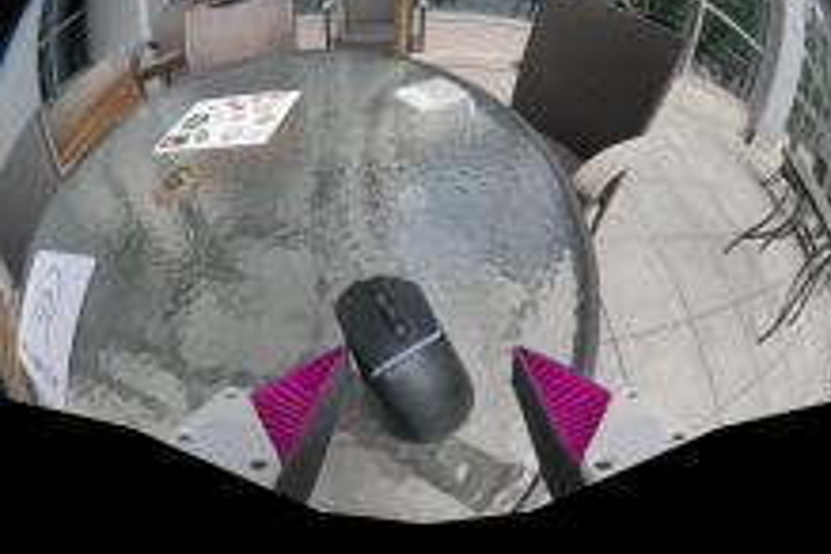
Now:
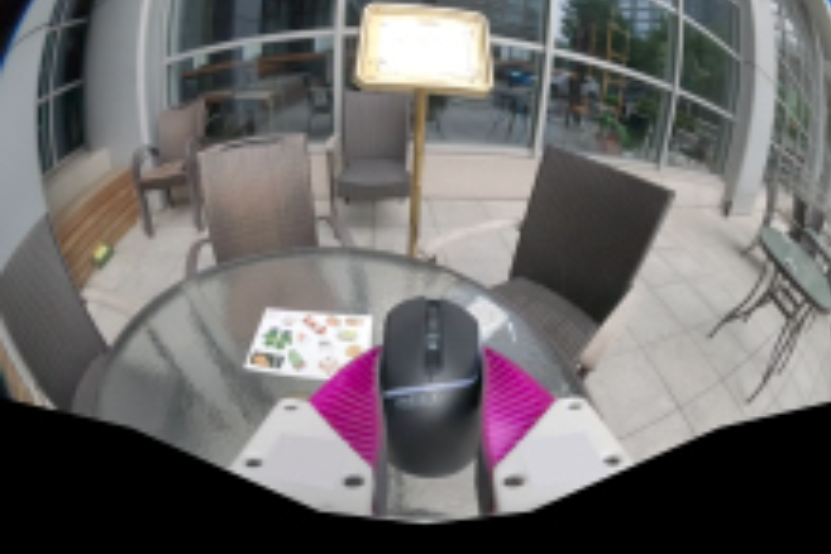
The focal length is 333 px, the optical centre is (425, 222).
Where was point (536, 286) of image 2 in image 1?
[538, 129]
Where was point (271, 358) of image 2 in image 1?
[179, 139]
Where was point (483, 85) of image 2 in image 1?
out of view
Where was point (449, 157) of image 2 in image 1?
[459, 25]
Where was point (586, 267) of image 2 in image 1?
[592, 112]
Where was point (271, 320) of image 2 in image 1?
[196, 110]
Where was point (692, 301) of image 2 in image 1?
[709, 209]
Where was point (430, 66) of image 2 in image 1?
out of view
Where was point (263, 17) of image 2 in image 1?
out of view
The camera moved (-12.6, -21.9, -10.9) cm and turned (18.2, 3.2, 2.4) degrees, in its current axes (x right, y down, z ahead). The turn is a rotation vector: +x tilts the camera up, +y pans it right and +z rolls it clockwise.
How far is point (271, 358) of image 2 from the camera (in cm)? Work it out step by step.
Same point in image 1: (179, 139)
Lens distortion: too large to triangulate
Estimated depth ≈ 48.7 cm
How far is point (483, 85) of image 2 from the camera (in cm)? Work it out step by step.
Same point in image 1: out of view, so can't triangulate
Estimated depth ≈ 98.3 cm
